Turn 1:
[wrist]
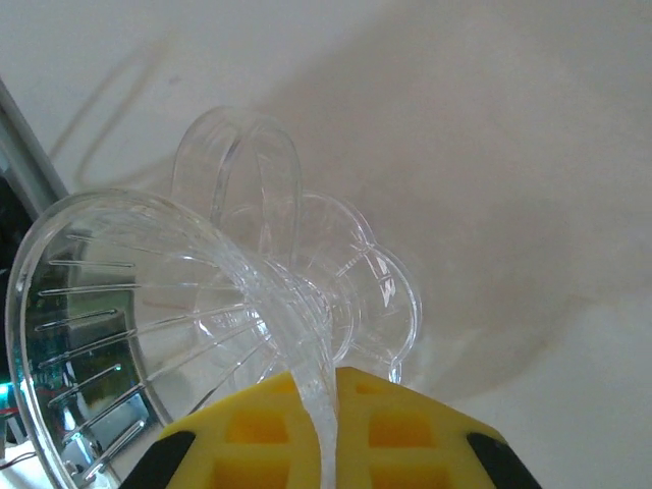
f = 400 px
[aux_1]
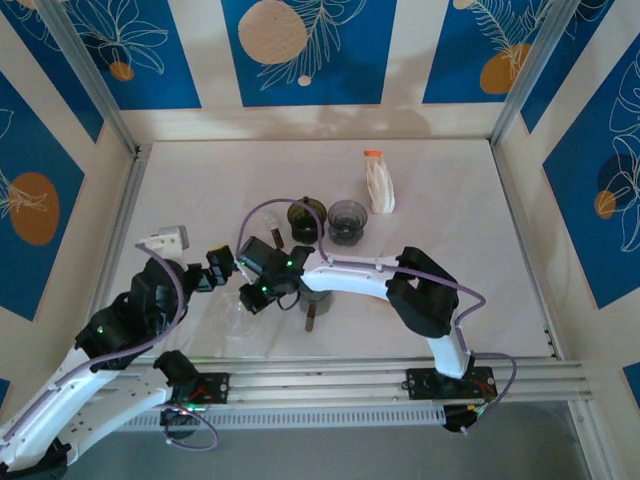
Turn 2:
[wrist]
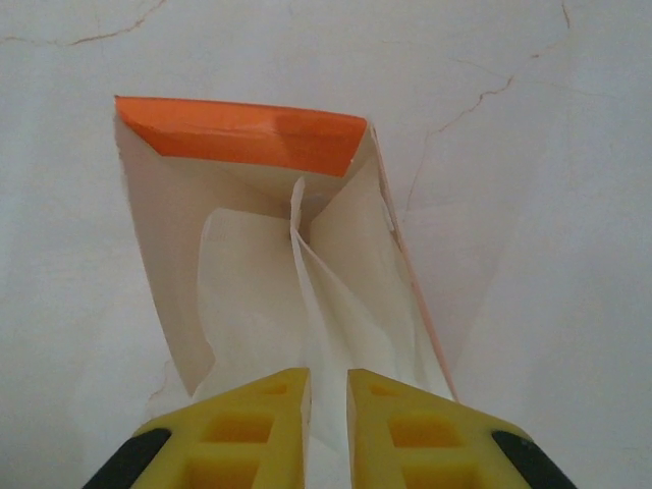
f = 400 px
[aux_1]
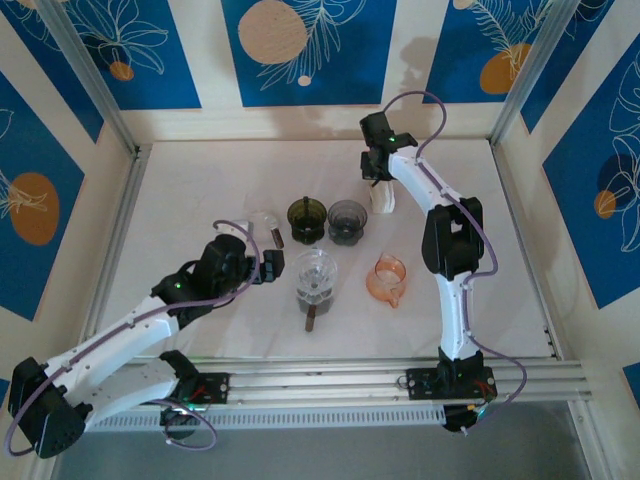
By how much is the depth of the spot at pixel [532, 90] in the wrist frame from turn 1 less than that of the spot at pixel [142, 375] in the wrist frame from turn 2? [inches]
2.7 in
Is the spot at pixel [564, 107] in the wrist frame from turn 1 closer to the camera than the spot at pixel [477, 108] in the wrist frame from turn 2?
yes
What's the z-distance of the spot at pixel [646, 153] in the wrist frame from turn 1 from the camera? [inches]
4.7 in
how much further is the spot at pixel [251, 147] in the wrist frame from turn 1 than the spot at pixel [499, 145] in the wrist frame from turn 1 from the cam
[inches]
1.6 in
